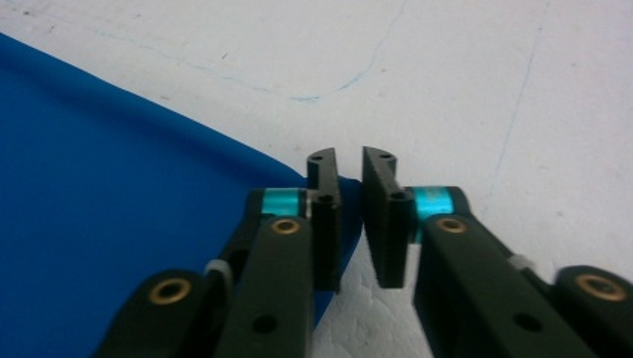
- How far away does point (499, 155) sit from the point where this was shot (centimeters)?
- 13.5 cm
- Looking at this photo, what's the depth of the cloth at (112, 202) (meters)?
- 0.137 m
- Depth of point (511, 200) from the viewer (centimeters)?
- 12.5 cm
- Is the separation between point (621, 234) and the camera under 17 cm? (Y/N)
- Y
